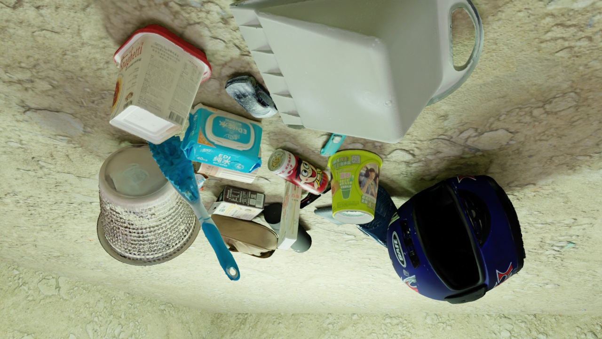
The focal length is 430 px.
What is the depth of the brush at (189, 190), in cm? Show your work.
Edges: (163, 141), (235, 280)
Real span parallel to the image plane ≈ 28.4 cm
Span in the image = √((235 − 163)² + (280 − 141)²) = 157 px
Distance from the camera = focal length × real span ÷ span in the image = 430 × 28.4 ÷ 157 = 77.8 cm
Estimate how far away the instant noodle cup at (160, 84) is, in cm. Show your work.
Edges: (175, 34), (126, 131)
Real span parallel to the image plane ≈ 15.2 cm
Span in the image = √((175 − 126)² + (131 − 34)²) = 109 px
Distance from the camera = focal length × real span ÷ span in the image = 430 × 15.2 ÷ 109 = 60.0 cm
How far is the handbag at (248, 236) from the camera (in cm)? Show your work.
Edges: (212, 219), (277, 235)
Real span parallel to the image plane ≈ 18.7 cm
Span in the image = √((277 − 212)² + (235 − 219)²) = 67 px
Distance from the camera = focal length × real span ÷ span in the image = 430 × 18.7 ÷ 67 = 120.0 cm
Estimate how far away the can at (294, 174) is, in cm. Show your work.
Edges: (270, 156), (327, 187)
Real span parallel to the image plane ≈ 13.4 cm
Span in the image = √((327 − 270)² + (187 − 156)²) = 65 px
Distance from the camera = focal length × real span ÷ span in the image = 430 × 13.4 ÷ 65 = 88.6 cm
